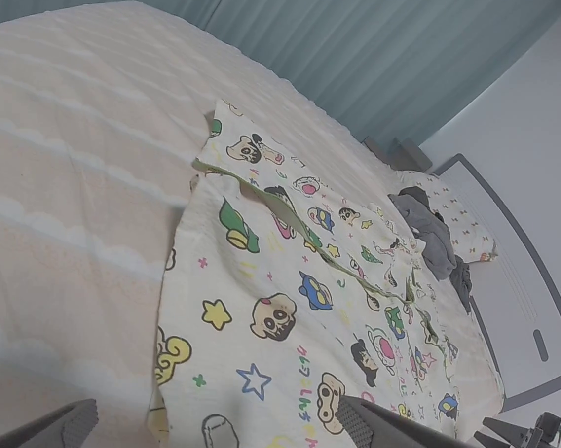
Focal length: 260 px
Input: Is the point at (53,359) nearer the camera than the point at (241,387), or is it the reverse?
Output: The point at (53,359) is nearer.
Input: Check which of the point at (238,368) and the point at (183,216) is farther from the camera.
Output: Farther: the point at (183,216)
Input: depth from camera for the point at (45,327)
Output: I'd say 8.3 centimetres.
